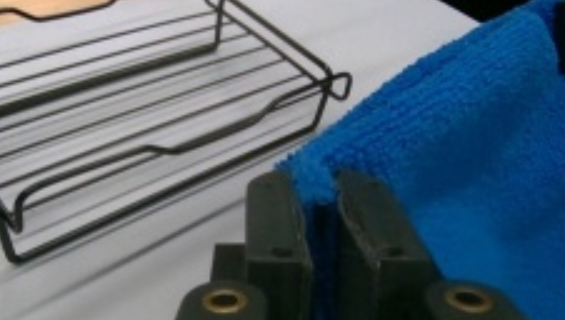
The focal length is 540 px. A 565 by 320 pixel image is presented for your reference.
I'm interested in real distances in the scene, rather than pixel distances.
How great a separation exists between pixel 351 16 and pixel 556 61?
13.04 inches

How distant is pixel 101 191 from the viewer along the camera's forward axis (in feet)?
0.926

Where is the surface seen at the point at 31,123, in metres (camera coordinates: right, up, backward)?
(-0.147, 0.021, -0.311)

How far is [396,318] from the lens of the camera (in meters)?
0.064

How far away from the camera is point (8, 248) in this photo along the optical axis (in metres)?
0.230

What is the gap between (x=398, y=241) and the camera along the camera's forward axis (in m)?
0.067

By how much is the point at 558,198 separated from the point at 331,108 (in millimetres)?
217

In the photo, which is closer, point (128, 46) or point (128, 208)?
point (128, 208)

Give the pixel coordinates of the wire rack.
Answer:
(111, 98)

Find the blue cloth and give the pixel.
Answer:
[488, 186]

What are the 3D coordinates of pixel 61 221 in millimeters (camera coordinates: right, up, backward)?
(-110, -30, -263)

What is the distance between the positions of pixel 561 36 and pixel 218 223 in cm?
17.5

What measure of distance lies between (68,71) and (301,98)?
157 mm

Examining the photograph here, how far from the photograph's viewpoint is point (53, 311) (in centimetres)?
22.6

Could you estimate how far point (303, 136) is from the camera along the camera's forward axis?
347 mm

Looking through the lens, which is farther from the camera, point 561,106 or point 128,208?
point 128,208

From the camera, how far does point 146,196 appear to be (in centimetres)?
28.5

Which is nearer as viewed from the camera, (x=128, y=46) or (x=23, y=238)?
(x=23, y=238)

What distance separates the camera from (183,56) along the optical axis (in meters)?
0.391
